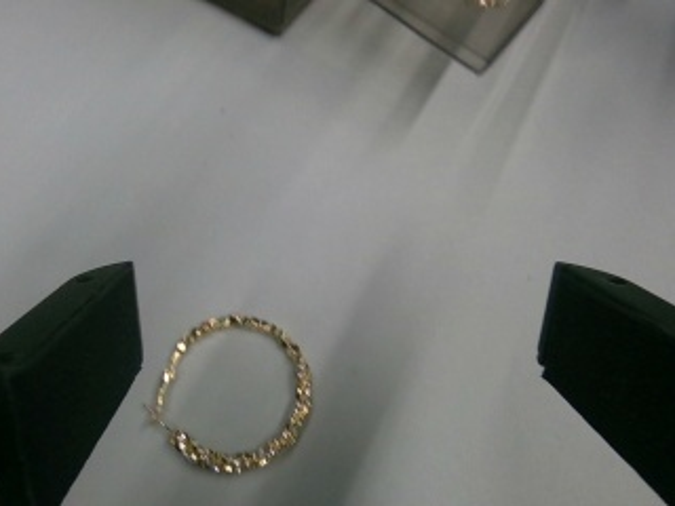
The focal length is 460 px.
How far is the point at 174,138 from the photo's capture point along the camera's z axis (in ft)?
0.526

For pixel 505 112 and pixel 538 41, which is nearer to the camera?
pixel 505 112

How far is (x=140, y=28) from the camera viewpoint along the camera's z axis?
0.175 metres

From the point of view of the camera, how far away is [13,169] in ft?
0.470

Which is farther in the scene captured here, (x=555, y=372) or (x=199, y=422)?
(x=199, y=422)

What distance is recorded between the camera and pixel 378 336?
14.9cm

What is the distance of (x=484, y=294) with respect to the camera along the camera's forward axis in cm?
16.3

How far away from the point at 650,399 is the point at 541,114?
6.20 inches

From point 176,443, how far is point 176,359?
0.077ft

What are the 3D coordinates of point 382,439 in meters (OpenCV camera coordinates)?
(0.013, 0.055, 0.137)

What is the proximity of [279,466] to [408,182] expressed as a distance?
10.7cm

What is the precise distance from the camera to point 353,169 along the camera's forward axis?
17.1 centimetres

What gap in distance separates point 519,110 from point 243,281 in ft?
0.454

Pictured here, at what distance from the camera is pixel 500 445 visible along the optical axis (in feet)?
0.472

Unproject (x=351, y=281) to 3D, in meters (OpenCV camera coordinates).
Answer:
(0.004, 0.009, 0.154)

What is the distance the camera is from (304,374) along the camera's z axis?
13.8cm

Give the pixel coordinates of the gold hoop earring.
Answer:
[235, 391]

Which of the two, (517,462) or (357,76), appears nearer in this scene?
(517,462)
